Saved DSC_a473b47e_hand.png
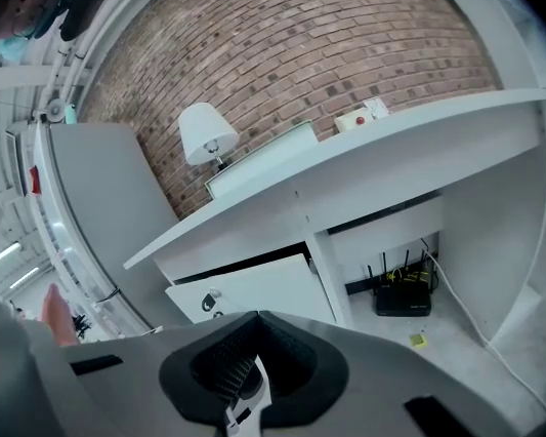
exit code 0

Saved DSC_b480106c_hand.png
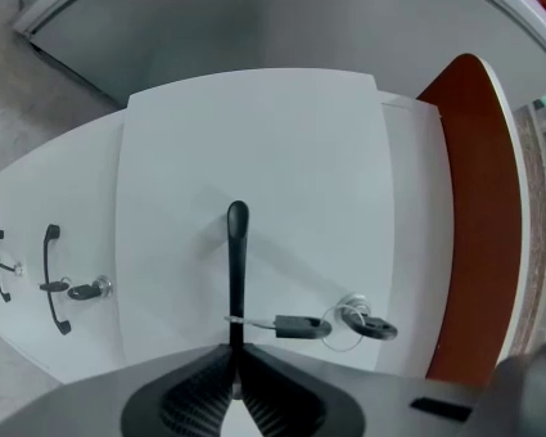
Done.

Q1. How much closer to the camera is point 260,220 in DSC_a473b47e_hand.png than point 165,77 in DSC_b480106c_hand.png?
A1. 32.3 centimeters

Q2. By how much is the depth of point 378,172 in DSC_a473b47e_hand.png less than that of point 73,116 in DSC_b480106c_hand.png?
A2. 24.5 centimeters

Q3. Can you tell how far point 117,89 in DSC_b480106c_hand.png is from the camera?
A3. 47.7 centimeters

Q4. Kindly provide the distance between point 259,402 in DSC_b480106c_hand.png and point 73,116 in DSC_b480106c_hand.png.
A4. 79.3 centimeters

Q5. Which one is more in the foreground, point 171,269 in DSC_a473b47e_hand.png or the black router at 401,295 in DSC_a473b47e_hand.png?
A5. point 171,269 in DSC_a473b47e_hand.png

